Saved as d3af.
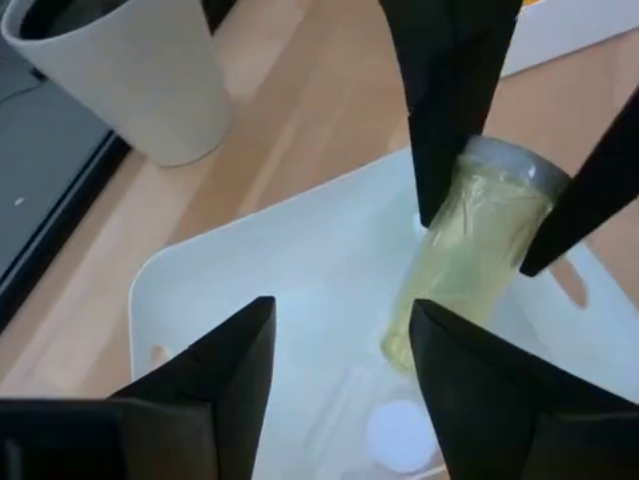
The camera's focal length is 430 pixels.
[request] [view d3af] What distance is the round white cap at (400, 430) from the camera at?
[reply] around 6.6 inches
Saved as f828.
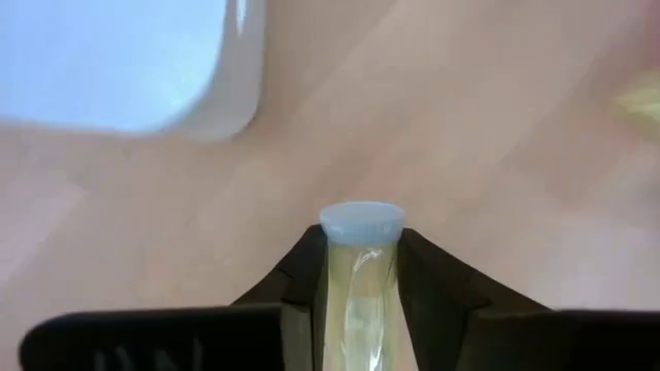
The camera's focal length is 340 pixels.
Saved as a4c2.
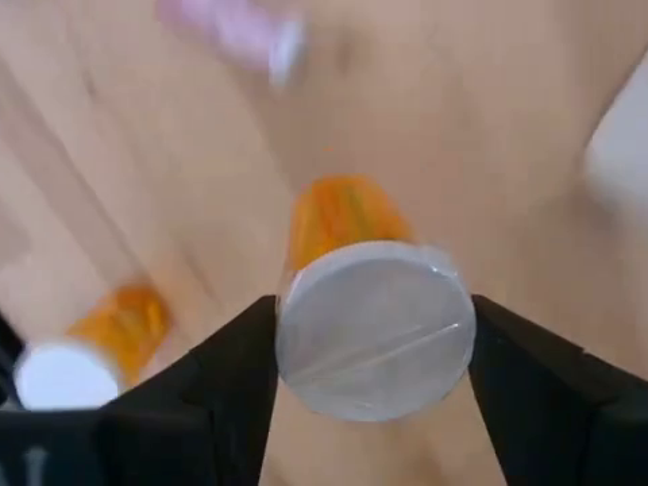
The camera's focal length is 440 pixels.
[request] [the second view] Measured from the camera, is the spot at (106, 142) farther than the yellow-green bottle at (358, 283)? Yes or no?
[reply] yes
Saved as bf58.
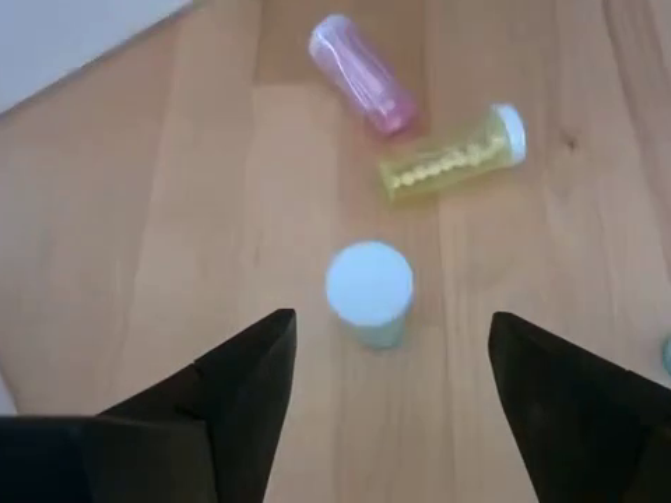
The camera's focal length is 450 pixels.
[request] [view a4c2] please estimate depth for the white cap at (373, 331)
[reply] around 3.6 inches
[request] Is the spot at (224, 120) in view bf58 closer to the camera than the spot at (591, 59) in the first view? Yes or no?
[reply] yes
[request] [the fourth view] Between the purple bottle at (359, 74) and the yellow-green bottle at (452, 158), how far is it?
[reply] around 2.5 inches
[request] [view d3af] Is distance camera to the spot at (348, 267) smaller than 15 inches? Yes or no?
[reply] yes
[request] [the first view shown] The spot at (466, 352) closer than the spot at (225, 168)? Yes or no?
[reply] yes
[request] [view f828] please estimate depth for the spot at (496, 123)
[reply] around 6.6 inches
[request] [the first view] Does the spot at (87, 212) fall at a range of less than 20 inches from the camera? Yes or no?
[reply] yes
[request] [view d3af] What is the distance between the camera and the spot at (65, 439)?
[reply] around 1.3 inches
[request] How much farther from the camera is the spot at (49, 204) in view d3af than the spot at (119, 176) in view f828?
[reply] 7.9 inches
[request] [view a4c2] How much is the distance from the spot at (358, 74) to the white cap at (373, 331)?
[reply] around 5.8 inches
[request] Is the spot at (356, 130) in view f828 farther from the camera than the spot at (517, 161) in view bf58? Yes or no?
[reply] no
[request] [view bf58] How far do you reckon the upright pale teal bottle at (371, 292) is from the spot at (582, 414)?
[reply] around 2.8 inches
